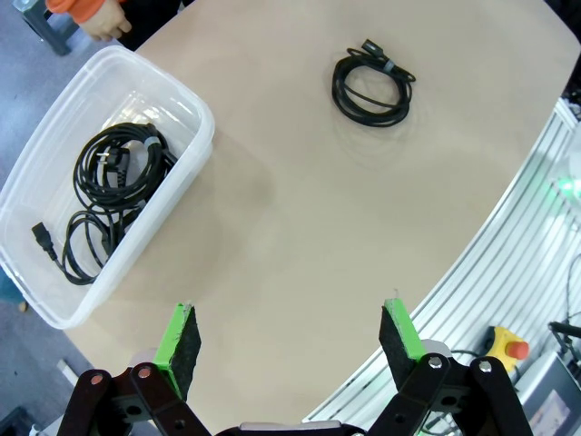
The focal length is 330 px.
distance camera to the spot at <59, 317>	32.9 centimetres
the spot at <513, 137> camera distance	45.9 centimetres
the spot at <328, 313> to the spot at <59, 317> dist	35.9 centimetres
measured distance the spot at <379, 126> to the spot at <517, 379>	67.2 centimetres
the spot at <517, 379> vs the spot at <379, 126> closest	The spot at <379, 126>
the spot at <328, 313> observed depth	44.1 centimetres
the spot at <376, 286> observed depth	44.4 centimetres
